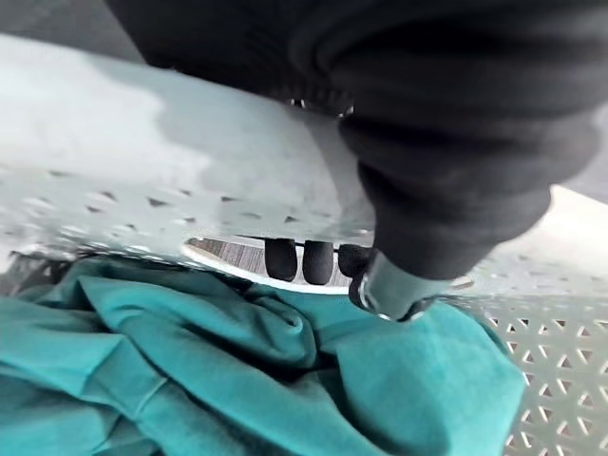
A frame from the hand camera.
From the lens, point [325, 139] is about 6.6 cm away.
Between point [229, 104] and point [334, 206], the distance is 3.5 cm.
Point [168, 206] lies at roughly 8.6 cm from the camera.
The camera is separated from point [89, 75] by 6.0 cm.
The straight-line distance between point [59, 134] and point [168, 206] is 3.0 cm.
